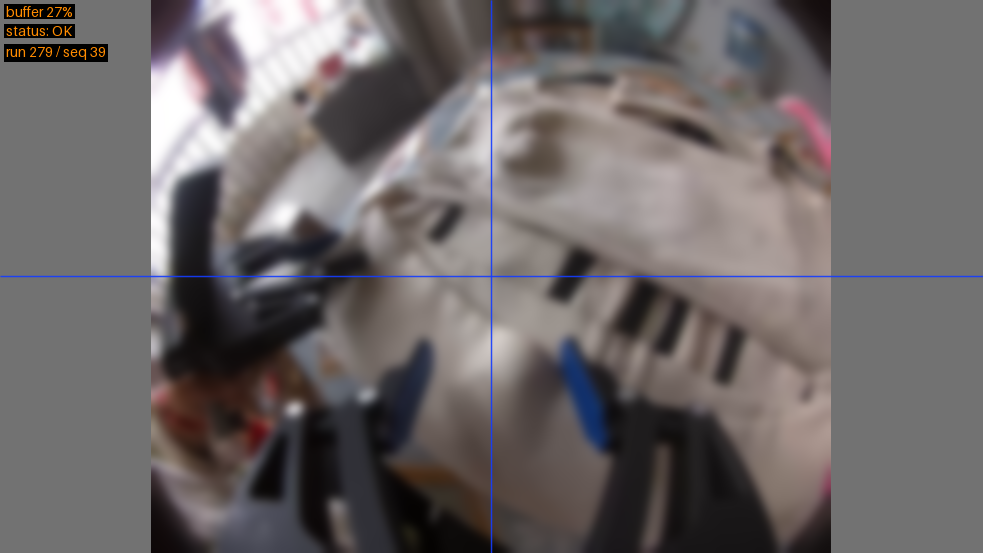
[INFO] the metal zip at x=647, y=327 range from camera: 14.4 centimeters
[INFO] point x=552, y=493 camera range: 10.8 centimeters
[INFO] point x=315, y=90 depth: 82.0 centimeters
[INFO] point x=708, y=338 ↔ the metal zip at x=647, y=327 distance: 4.9 centimeters
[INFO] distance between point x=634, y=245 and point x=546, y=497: 16.3 centimeters
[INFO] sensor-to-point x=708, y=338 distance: 13.0 centimeters
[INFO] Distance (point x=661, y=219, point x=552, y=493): 18.6 centimeters
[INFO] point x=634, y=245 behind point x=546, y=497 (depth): 4.0 centimeters
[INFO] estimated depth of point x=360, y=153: 114.3 centimeters
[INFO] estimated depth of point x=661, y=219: 15.0 centimeters
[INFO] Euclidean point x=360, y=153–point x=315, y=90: 48.2 centimeters
